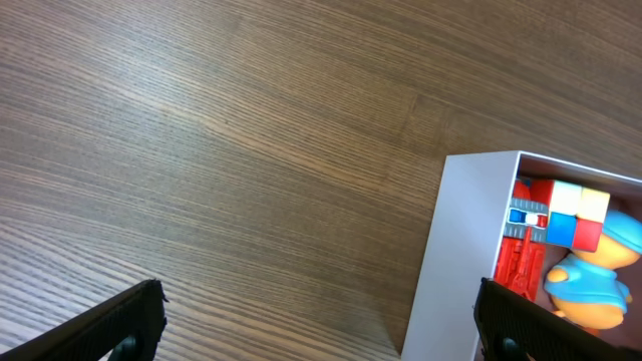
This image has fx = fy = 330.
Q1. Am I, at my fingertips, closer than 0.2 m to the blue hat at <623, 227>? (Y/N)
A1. N

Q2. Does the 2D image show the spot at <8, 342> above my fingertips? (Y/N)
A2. N

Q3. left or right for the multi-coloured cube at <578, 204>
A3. Right

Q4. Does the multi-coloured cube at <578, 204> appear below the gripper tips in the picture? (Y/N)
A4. N

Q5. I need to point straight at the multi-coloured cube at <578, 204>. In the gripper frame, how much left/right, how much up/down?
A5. 19.9 cm to the right and 5.3 cm down

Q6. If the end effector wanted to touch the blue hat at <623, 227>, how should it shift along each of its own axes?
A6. 24.6 cm to the right, 7.6 cm down and 14.9 cm forward

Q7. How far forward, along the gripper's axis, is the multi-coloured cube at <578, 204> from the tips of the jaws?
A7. 14.6 cm

